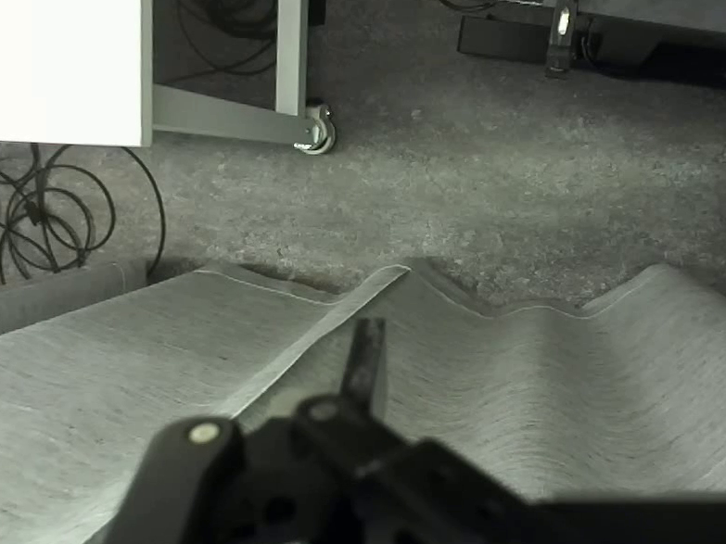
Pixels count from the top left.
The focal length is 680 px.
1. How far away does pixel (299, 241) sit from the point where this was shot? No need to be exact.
165 centimeters
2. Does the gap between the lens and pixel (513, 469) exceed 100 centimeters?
no
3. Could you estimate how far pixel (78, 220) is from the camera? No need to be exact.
184 centimeters
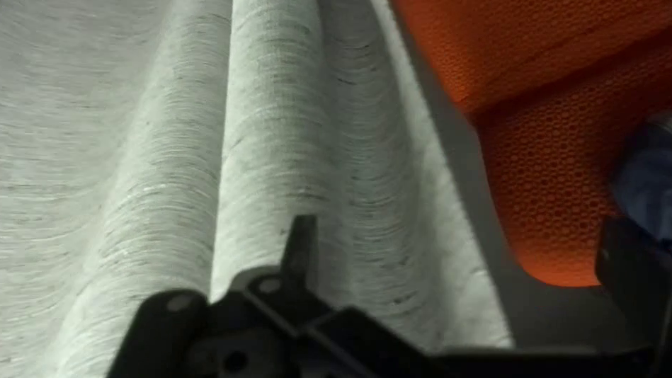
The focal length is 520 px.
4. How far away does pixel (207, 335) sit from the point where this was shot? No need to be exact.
11 centimeters
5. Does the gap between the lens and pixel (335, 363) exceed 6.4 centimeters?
yes
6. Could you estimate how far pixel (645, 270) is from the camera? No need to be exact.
13 centimeters
